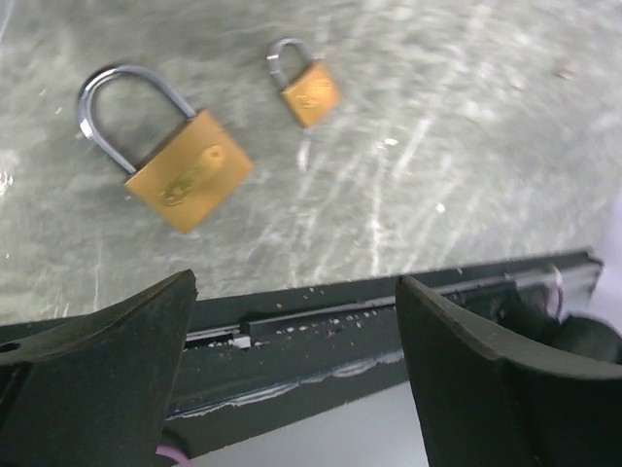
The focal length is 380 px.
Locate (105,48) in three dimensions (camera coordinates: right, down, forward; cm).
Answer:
(-11.1, -10.2, 20.5)

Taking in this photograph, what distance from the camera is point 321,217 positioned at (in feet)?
1.059

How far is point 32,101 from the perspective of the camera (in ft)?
0.650

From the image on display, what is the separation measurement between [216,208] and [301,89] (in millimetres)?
102

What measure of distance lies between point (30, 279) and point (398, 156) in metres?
0.291

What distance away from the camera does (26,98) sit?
0.645 ft

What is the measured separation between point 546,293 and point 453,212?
313mm

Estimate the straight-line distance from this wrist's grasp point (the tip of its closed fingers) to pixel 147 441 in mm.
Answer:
71

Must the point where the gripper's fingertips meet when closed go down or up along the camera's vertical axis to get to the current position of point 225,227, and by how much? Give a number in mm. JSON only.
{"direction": "up", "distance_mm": 24}

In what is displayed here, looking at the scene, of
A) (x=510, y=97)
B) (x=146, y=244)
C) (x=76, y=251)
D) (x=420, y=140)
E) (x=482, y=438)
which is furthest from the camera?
(x=510, y=97)

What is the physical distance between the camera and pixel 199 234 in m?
0.273

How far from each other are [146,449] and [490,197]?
16.82 inches

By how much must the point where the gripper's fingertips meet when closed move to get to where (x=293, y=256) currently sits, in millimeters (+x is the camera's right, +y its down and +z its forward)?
(-8, 0, 173)

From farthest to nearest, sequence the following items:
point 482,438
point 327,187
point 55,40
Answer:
point 327,187, point 55,40, point 482,438

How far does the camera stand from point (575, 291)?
665mm

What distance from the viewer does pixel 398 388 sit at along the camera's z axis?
1.562ft

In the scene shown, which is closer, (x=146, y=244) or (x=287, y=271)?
(x=146, y=244)

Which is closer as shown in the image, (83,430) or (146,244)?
(83,430)

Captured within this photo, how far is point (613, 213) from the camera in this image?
2.074 feet

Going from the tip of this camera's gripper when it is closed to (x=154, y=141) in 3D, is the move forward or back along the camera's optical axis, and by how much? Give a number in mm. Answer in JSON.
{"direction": "forward", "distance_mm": 86}

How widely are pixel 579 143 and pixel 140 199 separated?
0.536 m

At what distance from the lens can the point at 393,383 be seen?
18.25 inches

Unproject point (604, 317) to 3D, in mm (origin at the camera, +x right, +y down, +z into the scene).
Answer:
(540, 150, 690)

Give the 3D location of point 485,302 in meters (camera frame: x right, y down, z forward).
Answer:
(0.233, 0.088, 0.502)

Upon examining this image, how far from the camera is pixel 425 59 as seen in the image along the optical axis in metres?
0.318

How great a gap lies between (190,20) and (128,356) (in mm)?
202

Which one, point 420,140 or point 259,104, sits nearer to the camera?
point 259,104
